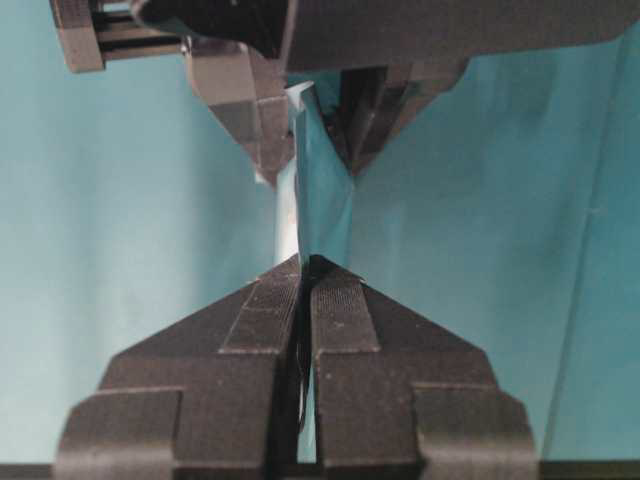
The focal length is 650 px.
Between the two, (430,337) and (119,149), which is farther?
(119,149)

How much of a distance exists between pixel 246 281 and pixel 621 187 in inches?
7.29

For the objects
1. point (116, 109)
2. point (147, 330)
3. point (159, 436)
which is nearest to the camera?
point (159, 436)

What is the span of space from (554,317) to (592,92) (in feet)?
0.37

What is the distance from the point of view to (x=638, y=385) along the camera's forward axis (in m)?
0.35

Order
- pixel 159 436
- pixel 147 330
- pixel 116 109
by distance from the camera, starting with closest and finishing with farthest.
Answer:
pixel 159 436 → pixel 116 109 → pixel 147 330

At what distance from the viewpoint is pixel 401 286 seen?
0.32m

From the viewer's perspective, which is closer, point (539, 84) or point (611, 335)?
point (539, 84)

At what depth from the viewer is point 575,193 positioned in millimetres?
308

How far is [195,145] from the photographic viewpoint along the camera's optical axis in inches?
11.59

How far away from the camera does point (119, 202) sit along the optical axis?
30.3 centimetres

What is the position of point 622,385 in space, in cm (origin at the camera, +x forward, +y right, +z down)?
(34.8, 16.4, 7.3)

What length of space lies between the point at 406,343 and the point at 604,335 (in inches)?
11.06

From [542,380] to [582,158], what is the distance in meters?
0.12

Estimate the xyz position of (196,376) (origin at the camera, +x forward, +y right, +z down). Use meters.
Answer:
(0.084, -0.015, 0.016)

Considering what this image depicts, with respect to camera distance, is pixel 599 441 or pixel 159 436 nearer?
pixel 159 436

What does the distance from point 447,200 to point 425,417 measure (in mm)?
239

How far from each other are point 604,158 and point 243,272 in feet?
0.59

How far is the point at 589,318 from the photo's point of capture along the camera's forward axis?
333 mm

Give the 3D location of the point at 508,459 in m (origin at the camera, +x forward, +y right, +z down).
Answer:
(0.077, 0.023, 0.025)

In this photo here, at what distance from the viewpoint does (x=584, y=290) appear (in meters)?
0.33

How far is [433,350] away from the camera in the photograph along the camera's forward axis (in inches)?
3.56

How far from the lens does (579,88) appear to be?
0.29 meters
